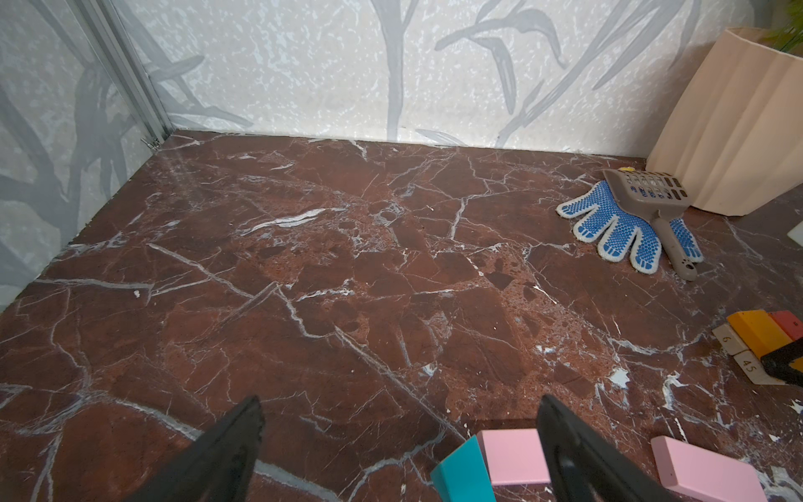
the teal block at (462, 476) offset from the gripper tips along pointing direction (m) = 0.035
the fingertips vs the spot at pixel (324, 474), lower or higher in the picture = higher
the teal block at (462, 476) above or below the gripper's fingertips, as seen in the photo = below
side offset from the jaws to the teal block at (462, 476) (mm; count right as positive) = +40
